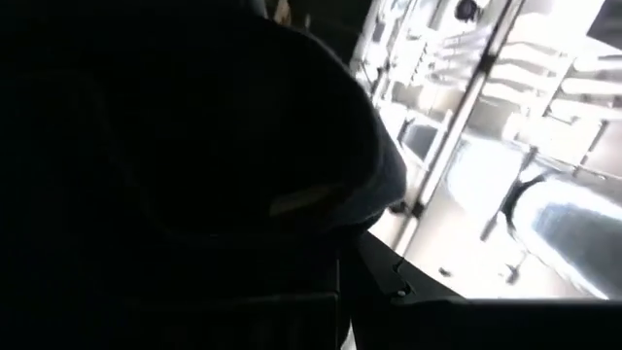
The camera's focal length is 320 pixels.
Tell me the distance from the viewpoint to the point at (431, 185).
2.51 meters
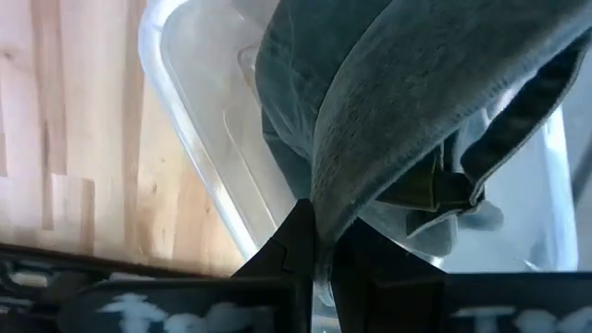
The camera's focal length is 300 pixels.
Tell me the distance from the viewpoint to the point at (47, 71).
0.28 meters
